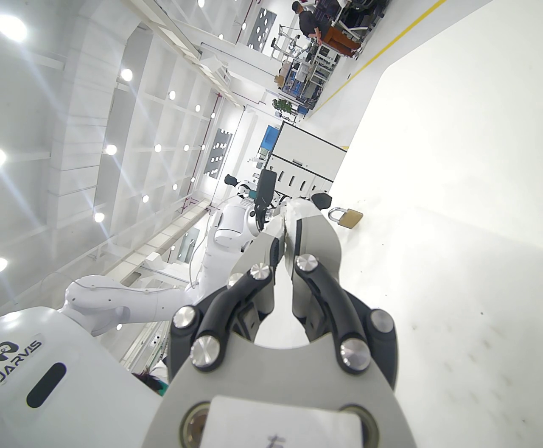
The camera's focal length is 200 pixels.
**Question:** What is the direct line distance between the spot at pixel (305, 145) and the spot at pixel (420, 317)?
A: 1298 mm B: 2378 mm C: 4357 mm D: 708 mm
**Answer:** B

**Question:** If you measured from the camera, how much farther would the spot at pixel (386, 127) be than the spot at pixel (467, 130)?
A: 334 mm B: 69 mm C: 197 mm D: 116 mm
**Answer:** C

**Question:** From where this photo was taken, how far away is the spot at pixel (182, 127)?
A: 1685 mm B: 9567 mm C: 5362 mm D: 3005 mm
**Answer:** C

